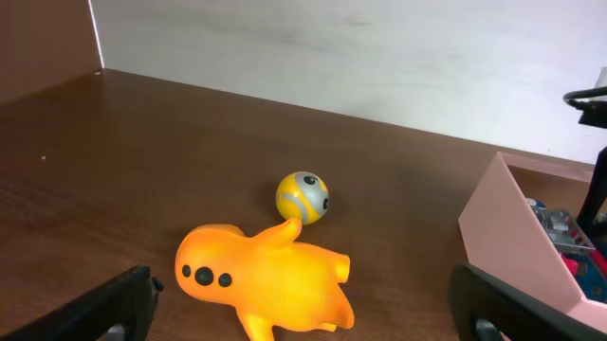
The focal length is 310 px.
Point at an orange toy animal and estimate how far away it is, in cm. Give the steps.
Position in the image: (268, 275)
Endpoints: (181, 287), (349, 274)
Span in the image = √((349 - 181)² + (287 - 274)²) = 169 px
Real span ≈ 12.4 cm
Distance from the camera = focal length · real span / span in the image = 310 · 12.4 / 169 = 22.7 cm
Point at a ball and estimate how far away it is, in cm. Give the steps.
Position in the image: (302, 192)
Endpoints: (276, 197), (328, 197)
Span in the image = 328 - 276 = 52 px
Real span ≈ 5.4 cm
Distance from the camera = focal length · real span / span in the image = 310 · 5.4 / 52 = 32.2 cm
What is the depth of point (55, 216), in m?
0.31
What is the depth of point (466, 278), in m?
0.09
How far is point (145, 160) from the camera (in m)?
0.40
